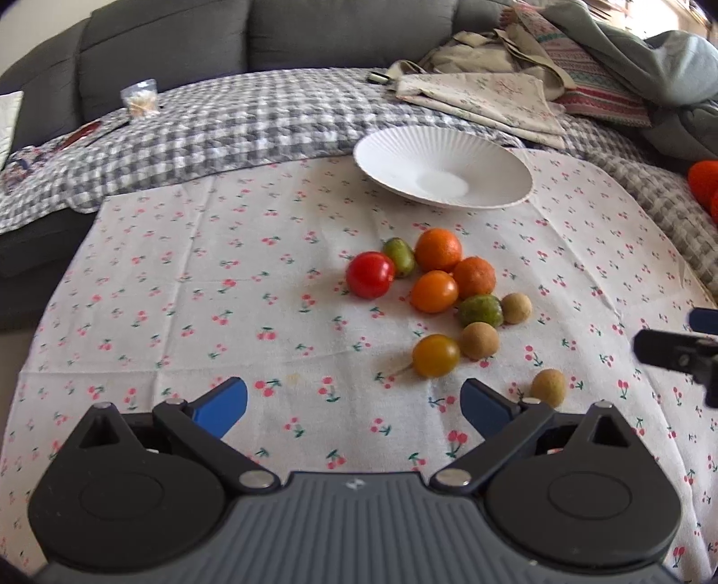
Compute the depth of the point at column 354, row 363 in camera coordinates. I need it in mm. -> 231 millimetres
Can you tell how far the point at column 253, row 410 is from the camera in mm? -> 208 millimetres
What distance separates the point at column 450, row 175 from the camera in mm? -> 403 millimetres
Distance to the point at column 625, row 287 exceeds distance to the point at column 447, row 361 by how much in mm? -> 62 millimetres
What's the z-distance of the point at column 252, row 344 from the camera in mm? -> 244 millimetres
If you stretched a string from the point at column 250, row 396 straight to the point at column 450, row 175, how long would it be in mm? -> 355 millimetres
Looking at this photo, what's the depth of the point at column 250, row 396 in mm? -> 215 millimetres
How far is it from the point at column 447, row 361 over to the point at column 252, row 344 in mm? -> 142 millimetres
